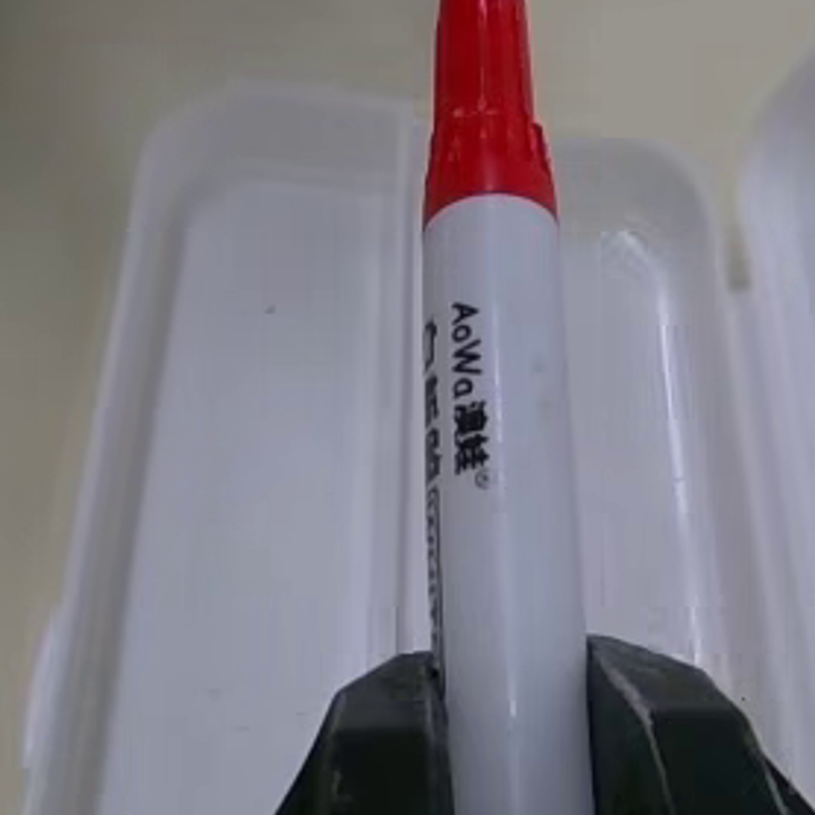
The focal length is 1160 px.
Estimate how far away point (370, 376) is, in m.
0.172
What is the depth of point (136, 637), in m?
0.148
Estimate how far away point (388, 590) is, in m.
0.155
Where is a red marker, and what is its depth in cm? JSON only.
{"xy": [502, 479], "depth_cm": 9.6}
